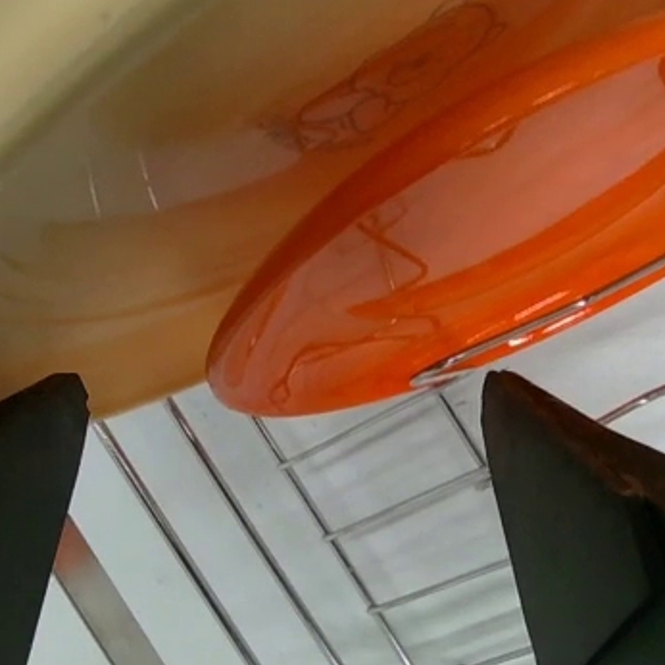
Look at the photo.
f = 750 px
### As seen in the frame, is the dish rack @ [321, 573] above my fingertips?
no

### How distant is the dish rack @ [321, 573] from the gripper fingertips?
~0.165 m

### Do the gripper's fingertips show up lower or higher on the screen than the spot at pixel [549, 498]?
higher

